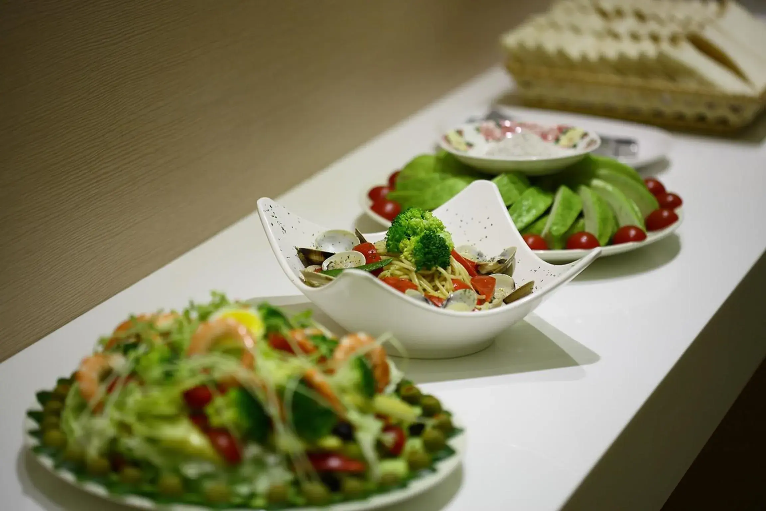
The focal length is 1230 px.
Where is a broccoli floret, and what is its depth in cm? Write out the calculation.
Position in the image: (239, 414)
Opposite edges: (211, 401), (268, 429)
Span in the image = √((268 − 211)² + (429 − 401)²) = 64 px
Actual span ≈ 3.6 cm
Distance = focal length × actual span ÷ span in the image = 1230 × 3.6 ÷ 64 = 69.2 cm
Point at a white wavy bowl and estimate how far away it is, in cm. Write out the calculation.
Position in the image: (407, 312)
Opposite edges: (286, 272), (584, 268)
Span in the image = √((584 − 286)² + (272 − 268)²) = 298 px
Actual span ≈ 20.5 cm
Distance = focal length × actual span ÷ span in the image = 1230 × 20.5 ÷ 298 = 84.6 cm
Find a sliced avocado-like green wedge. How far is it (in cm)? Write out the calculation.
Position in the image: (631, 190)
Opposite edges: (599, 168), (657, 208)
Span in the image = √((657 − 599)² + (208 − 168)²) = 70 px
Actual span ≈ 6.2 cm
Distance = focal length × actual span ÷ span in the image = 1230 × 6.2 ÷ 70 = 108.9 cm
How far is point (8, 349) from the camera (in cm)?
91.9
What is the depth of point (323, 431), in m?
0.692
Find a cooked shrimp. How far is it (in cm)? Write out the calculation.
Position in the image: (138, 320)
Opposite edges: (105, 346), (176, 313)
Span in the image = √((176 − 105)² + (346 − 313)²) = 78 px
Actual span ≈ 4.9 cm
Distance = focal length × actual span ÷ span in the image = 1230 × 4.9 ÷ 78 = 77.3 cm
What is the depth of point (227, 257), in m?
1.061
